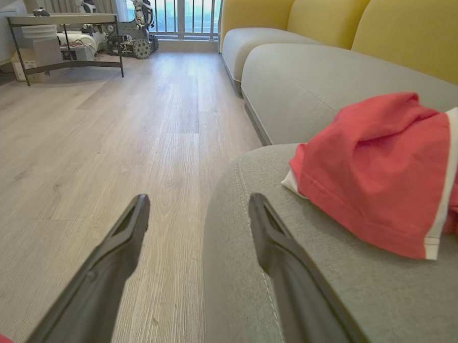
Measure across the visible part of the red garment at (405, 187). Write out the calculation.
Real size ≈ 13.0 cm
Opposite edges: (405, 93), (405, 255)
Size in pixels = 255 - 93 = 162 px
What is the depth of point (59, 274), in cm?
57.8
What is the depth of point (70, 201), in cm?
79.4
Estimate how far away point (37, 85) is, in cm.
191.1
